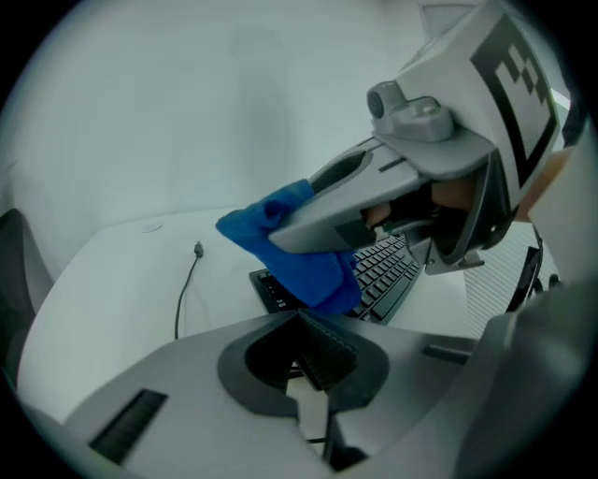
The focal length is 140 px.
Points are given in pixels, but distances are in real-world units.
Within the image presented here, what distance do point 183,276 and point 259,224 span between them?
14.2 cm

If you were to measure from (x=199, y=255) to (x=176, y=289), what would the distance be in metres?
0.067

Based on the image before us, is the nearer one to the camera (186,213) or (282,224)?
(282,224)

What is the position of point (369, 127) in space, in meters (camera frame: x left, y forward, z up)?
(-0.355, 0.571, 0.569)

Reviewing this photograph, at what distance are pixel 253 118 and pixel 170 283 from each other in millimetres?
452

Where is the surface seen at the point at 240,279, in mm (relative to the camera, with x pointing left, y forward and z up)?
(75, 167, -51)

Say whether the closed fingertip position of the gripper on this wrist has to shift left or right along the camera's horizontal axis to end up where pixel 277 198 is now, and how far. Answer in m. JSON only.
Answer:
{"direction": "left", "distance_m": 0.025}

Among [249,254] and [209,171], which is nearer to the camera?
[249,254]

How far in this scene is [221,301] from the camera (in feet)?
0.439

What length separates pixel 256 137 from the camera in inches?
14.29

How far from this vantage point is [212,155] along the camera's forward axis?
0.323 metres

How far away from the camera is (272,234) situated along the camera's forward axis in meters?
0.108

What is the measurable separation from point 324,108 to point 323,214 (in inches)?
22.88

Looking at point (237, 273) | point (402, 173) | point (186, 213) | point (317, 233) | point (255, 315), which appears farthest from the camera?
point (186, 213)

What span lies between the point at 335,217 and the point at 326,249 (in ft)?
0.091

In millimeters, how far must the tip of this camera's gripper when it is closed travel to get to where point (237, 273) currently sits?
111

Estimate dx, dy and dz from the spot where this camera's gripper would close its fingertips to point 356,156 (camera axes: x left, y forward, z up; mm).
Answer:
(-42, 1, 126)

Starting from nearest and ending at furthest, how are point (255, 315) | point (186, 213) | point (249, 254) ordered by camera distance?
point (255, 315) → point (249, 254) → point (186, 213)

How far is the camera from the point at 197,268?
16.6cm

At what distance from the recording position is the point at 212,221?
297mm

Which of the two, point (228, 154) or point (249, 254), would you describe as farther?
point (228, 154)

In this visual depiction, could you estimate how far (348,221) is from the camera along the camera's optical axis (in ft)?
0.276

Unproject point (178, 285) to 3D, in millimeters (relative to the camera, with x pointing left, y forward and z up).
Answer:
(147, 136, -57)

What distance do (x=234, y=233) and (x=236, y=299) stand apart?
79 millimetres

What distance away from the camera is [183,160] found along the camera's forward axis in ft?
0.932

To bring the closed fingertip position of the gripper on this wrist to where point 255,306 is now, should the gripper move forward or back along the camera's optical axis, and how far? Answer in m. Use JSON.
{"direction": "forward", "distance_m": 0.028}

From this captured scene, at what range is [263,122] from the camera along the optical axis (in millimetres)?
349
